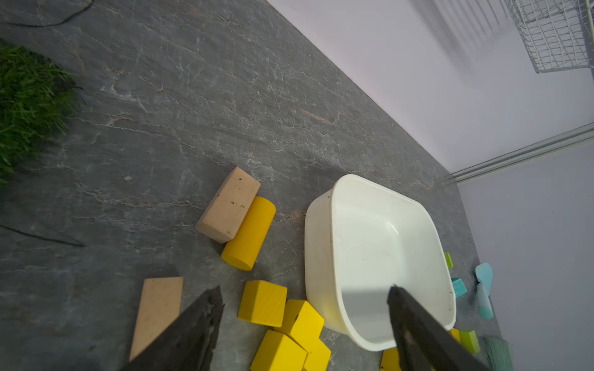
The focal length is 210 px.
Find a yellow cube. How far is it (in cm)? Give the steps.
Position in the image: (261, 304)
Endpoints: (241, 298), (284, 307)
Size in the image = √((284 - 241)² + (307 - 298)²) = 44 px
Physical size ≈ 3.9 cm
Distance from the camera = focal length × physical size / size in the image = 210 × 3.9 / 44 = 18.6 cm
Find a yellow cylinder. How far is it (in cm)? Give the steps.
Position in the image: (249, 232)
Endpoints: (239, 227), (264, 239)
Size in the image = √((264 - 239)² + (239 - 227)²) = 28 px
Physical size ≈ 2.5 cm
Distance from the camera = focal length × physical size / size in the image = 210 × 2.5 / 28 = 18.8 cm
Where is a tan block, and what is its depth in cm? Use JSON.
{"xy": [230, 204], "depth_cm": 18.5}
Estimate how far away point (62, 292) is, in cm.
13.1
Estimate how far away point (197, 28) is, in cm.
26.7
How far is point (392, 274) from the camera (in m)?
0.338
